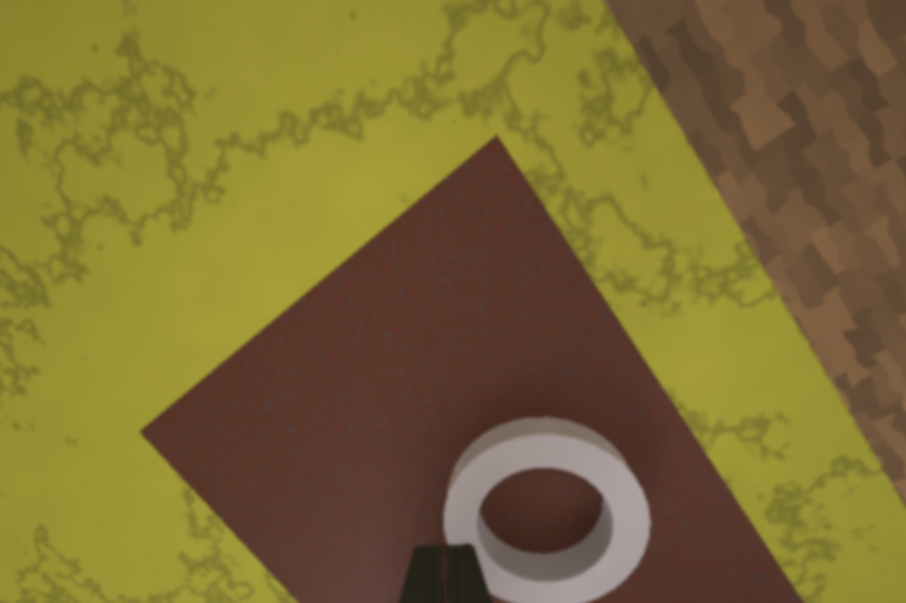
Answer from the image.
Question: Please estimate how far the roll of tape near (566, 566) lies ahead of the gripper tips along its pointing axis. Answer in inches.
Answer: Approximately 4.6 in.

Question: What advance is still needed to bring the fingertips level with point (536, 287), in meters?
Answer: It's 0.142 m.

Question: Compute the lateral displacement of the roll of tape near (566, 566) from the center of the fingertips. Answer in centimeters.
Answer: For the roll of tape near (566, 566): 7.6 cm right.

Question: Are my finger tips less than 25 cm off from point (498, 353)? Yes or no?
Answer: Yes.

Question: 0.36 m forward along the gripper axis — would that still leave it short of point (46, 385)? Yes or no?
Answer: No.

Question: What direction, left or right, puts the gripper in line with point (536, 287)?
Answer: Right.

